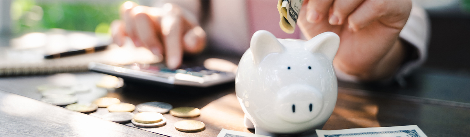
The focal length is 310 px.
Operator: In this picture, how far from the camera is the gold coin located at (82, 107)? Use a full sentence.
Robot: The gold coin located at (82, 107) has a depth from the camera of 0.200 m.
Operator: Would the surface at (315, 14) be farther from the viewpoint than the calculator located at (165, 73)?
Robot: no
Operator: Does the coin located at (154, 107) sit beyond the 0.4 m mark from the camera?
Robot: no
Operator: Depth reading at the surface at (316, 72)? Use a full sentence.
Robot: From the viewpoint of this photo, the surface at (316, 72) is 0.158 m away.
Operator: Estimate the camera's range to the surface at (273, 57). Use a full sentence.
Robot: Seen from the camera, the surface at (273, 57) lies at a depth of 0.162 m.
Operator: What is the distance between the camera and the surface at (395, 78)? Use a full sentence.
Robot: In camera coordinates, the surface at (395, 78) has a depth of 0.331 m.
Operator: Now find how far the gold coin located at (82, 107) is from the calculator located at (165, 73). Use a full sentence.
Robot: Going straight from the calculator located at (165, 73) to the gold coin located at (82, 107) covers 0.072 m.
